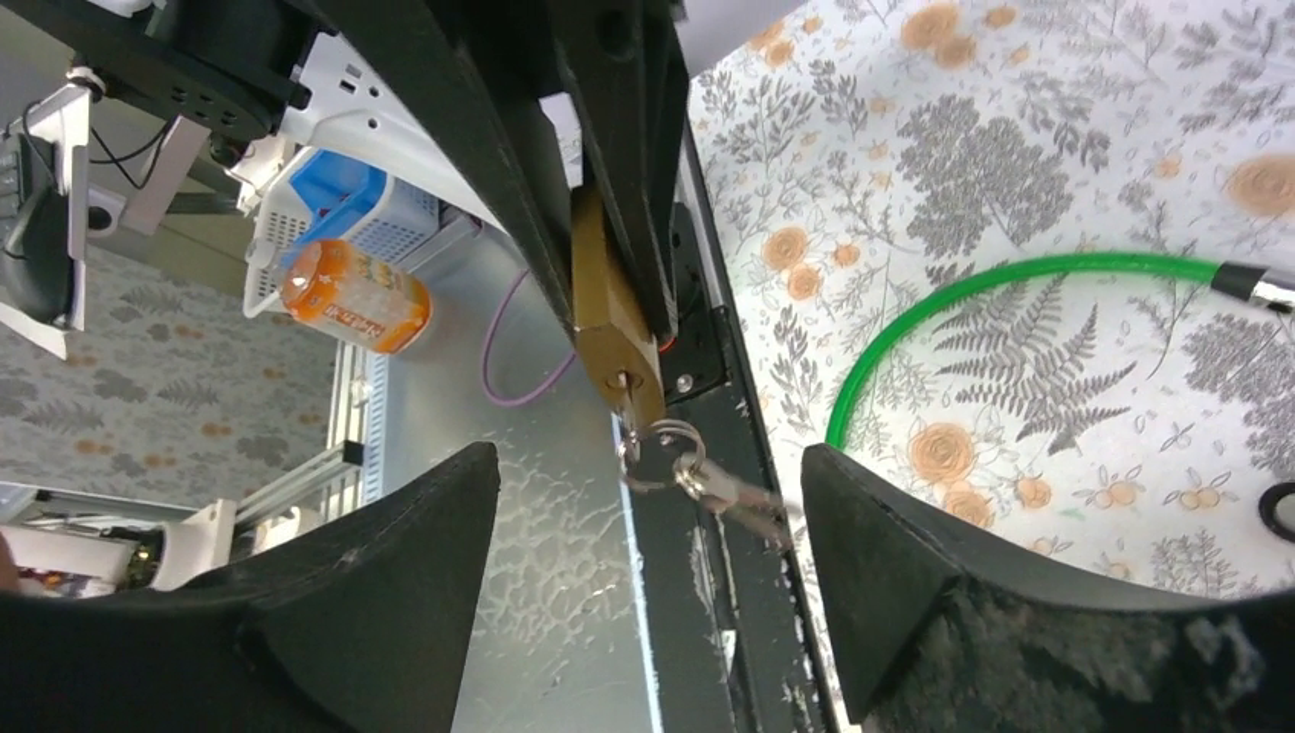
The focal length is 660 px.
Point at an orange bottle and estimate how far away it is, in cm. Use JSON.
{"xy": [353, 297], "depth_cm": 74.1}
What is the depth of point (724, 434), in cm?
52.5
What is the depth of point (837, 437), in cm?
46.3
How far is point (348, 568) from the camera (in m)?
0.078
